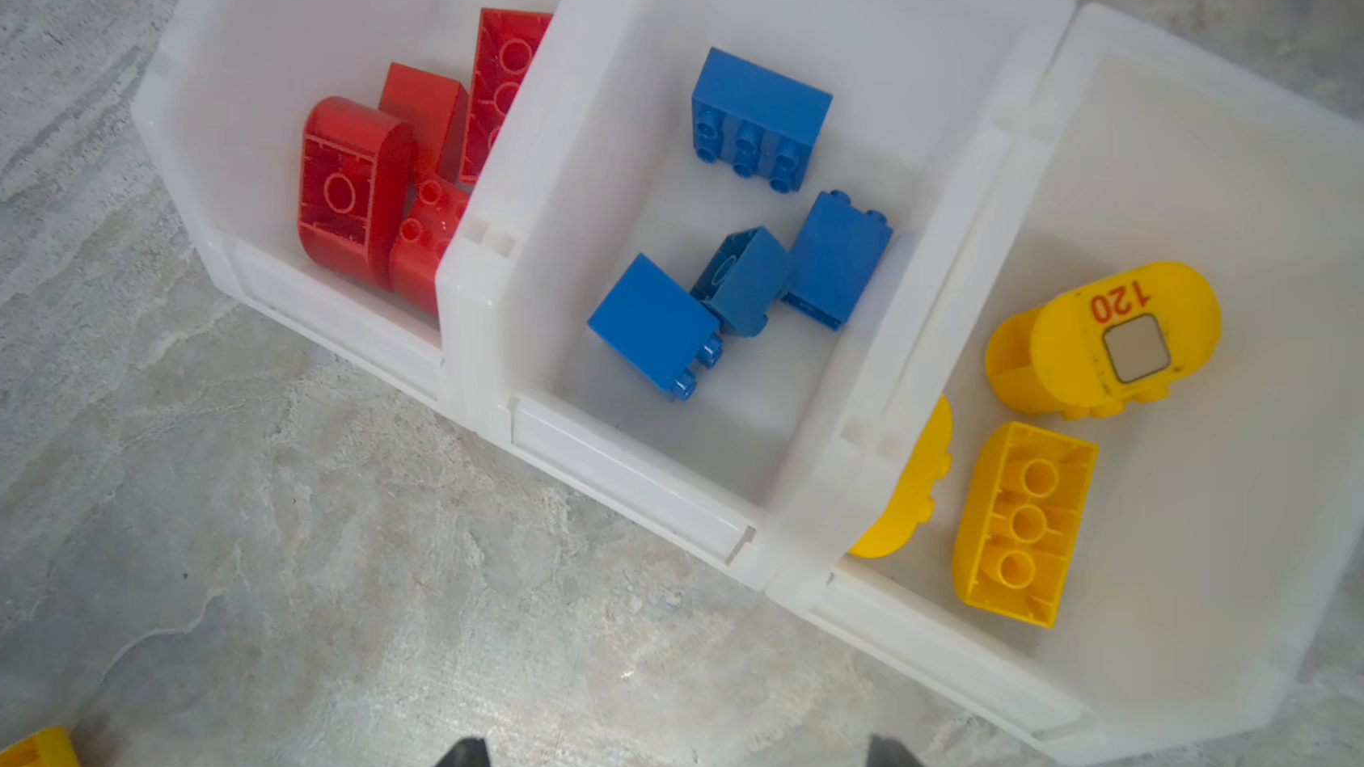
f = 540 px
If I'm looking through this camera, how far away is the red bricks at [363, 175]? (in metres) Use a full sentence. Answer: In camera coordinates, the red bricks at [363, 175] has a depth of 0.212 m.
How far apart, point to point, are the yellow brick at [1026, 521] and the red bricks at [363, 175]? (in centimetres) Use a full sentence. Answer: The estimated distance from the red bricks at [363, 175] to the yellow brick at [1026, 521] is 28.1 cm.
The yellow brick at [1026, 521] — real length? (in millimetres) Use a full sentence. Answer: Measured along its longest side, the yellow brick at [1026, 521] is about 65 mm.
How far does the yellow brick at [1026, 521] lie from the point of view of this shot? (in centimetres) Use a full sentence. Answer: The yellow brick at [1026, 521] sits 20.1 cm from the camera.
